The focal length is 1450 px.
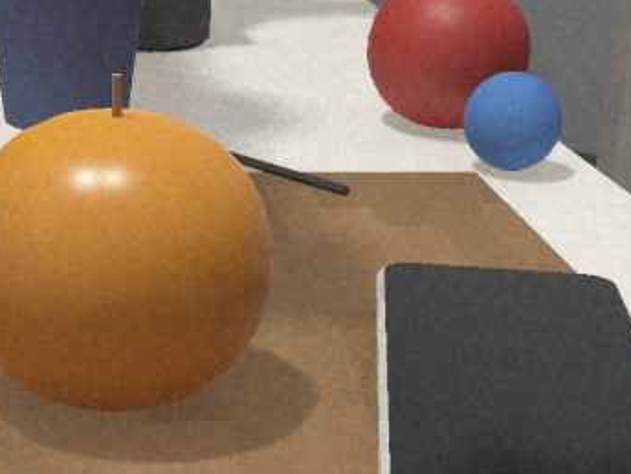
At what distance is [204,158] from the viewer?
0.344 meters

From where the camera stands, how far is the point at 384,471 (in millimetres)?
326

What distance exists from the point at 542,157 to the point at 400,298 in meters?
0.178

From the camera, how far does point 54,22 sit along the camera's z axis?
591 mm

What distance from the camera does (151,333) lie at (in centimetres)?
32.9

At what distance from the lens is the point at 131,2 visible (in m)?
0.606

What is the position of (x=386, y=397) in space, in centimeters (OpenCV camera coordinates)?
(1.8, 4.0, 36.2)

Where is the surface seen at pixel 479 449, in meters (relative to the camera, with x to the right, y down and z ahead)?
(0.038, 0.050, 0.337)

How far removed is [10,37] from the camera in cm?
60.0

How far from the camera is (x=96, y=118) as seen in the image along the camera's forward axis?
348 mm

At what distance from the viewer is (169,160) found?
337mm

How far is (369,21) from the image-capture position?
904 millimetres

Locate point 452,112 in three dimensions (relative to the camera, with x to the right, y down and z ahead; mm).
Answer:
(59, -54, 633)
